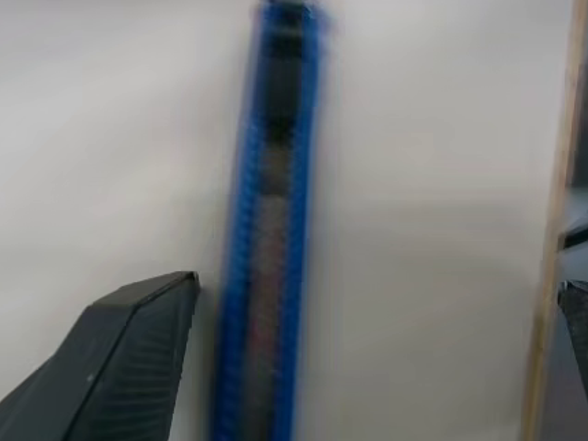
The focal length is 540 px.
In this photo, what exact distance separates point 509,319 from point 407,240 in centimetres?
2.6

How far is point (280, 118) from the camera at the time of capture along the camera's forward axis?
11.2cm

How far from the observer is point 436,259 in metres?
0.11

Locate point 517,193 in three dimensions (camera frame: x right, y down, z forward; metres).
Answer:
(0.048, -0.006, 0.113)

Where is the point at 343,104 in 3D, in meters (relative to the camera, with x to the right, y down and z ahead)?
(0.011, -0.026, 0.122)

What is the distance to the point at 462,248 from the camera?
4.27 inches

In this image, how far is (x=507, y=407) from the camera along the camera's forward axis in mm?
98

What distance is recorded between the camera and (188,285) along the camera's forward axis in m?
0.09

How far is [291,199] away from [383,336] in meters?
0.03

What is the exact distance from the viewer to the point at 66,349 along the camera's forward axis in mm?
70

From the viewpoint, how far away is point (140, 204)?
0.11 meters

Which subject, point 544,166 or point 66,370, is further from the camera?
point 544,166

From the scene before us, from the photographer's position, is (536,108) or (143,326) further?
(536,108)

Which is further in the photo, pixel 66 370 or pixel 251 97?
pixel 251 97

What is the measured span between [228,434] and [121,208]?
0.05 meters

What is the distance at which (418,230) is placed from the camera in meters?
0.11

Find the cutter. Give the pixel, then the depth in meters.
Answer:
(266, 274), 0.103 meters

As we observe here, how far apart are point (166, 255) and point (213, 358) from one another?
0.02 metres
